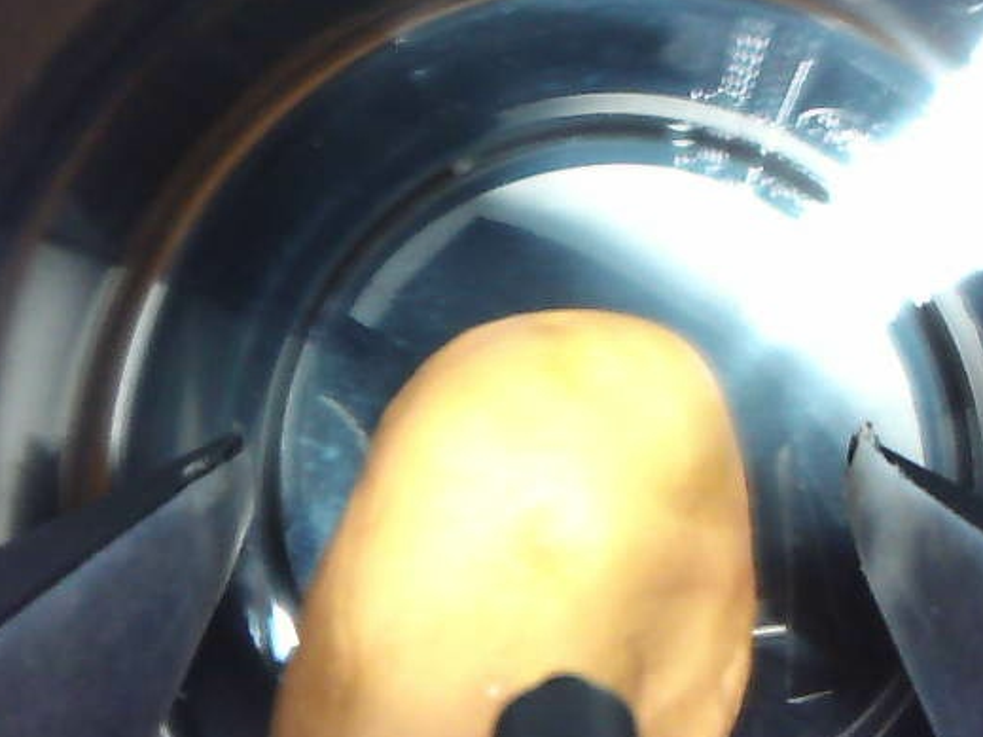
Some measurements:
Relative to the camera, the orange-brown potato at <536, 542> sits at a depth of 9.2 centimetres.
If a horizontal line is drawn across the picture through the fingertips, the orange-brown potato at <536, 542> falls below it.
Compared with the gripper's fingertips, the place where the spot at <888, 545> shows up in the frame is lower.
